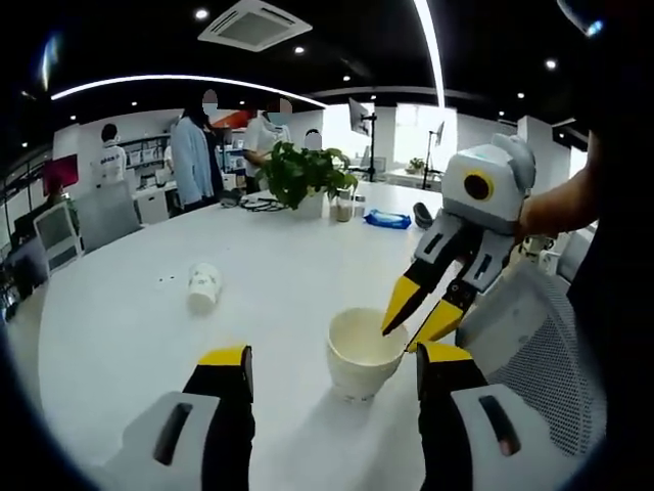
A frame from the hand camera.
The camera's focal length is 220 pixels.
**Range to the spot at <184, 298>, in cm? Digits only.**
36.4

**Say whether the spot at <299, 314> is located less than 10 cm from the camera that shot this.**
No.

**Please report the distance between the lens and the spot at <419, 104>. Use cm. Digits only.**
449.2

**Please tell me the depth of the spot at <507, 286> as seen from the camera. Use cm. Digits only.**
25.1

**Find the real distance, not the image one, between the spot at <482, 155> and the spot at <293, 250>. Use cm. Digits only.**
52.4

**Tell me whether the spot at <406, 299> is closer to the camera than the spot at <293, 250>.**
Yes.

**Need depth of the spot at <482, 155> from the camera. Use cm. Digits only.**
13.1

